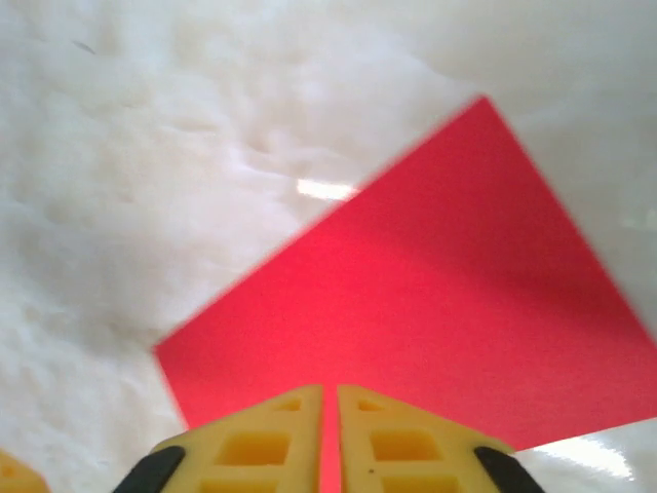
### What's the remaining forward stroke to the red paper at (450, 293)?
1.5 in

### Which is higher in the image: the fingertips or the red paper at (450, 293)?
The red paper at (450, 293)

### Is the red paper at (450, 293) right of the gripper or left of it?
Right

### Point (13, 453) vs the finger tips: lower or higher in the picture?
Lower

